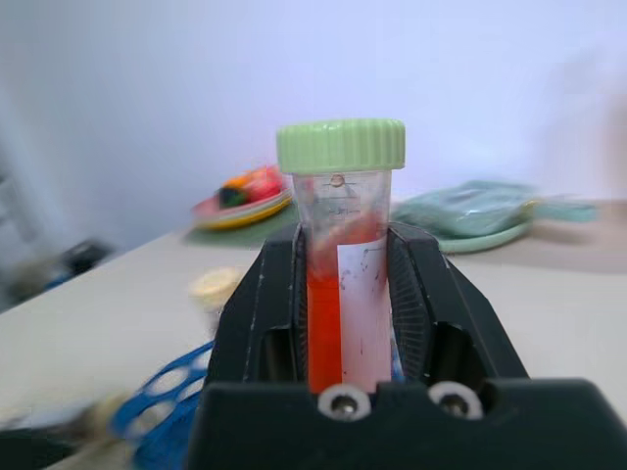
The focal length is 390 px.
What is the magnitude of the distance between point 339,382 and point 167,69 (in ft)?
3.016

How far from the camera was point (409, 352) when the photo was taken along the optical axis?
78mm

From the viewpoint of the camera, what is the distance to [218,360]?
0.216 ft

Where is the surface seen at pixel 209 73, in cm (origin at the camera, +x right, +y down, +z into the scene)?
(-21.2, -33.1, 80.0)

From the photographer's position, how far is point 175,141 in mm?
938

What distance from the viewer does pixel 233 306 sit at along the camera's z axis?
0.071 meters

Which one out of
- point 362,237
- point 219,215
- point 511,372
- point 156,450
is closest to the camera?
point 511,372

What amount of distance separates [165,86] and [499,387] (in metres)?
0.972

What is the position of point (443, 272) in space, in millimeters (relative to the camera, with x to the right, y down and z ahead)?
(26, 8, 76)

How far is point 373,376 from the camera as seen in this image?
104 mm

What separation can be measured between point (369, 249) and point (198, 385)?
0.753 ft

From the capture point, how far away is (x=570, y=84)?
46.9 centimetres

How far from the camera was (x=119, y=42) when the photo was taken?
912mm

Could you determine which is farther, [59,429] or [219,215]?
[219,215]

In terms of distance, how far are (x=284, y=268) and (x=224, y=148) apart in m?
0.826

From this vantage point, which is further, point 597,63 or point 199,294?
point 597,63

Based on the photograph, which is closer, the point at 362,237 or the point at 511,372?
the point at 511,372

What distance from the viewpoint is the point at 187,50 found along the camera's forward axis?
804mm

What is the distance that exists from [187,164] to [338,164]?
3.052 ft

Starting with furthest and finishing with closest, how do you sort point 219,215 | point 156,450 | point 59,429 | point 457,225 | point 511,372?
1. point 219,215
2. point 457,225
3. point 59,429
4. point 156,450
5. point 511,372

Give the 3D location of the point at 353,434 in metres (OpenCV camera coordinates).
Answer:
(0.006, 0.027, 0.052)

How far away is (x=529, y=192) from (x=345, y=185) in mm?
451

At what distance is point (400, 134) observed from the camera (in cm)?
8.8
